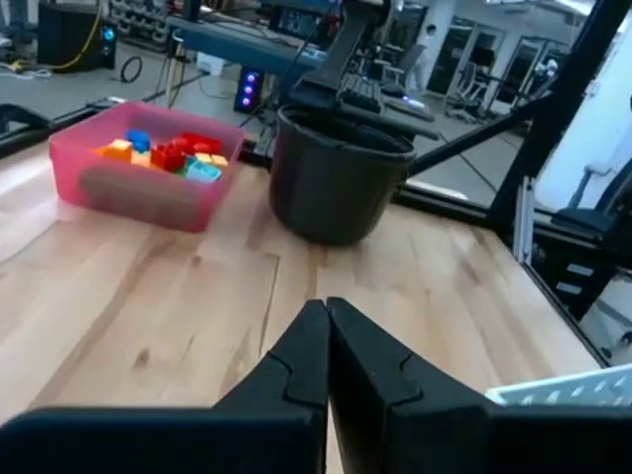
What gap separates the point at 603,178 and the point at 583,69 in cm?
218.9

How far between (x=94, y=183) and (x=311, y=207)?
0.794 feet

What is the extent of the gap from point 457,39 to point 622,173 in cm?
306.1

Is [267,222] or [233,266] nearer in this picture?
[233,266]

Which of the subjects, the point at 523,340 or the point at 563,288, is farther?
the point at 563,288

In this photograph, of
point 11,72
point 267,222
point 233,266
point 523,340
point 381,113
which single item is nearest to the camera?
point 233,266

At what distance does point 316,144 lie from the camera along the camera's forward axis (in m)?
0.468

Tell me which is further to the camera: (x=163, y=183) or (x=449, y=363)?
(x=163, y=183)

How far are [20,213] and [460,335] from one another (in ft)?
1.528

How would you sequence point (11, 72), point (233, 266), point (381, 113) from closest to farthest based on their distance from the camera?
point (233, 266), point (381, 113), point (11, 72)

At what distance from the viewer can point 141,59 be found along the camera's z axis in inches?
193.76

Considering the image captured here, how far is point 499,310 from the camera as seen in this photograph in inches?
20.73

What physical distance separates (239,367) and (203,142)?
426mm

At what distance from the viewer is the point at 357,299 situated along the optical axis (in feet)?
1.496

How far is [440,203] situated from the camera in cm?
77.4

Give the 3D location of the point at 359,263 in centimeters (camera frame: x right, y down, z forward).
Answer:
(5.1, 3.2, 53.0)

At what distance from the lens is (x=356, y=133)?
2.023 ft

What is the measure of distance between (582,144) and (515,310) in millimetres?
3024

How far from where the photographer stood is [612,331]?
8.378 feet

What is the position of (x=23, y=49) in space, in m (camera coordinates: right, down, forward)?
(-2.722, -1.741, 3.789)

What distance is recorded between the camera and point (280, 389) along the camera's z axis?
62mm

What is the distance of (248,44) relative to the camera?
1113mm

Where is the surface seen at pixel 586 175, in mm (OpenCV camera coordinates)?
(1477, -335, 2454)
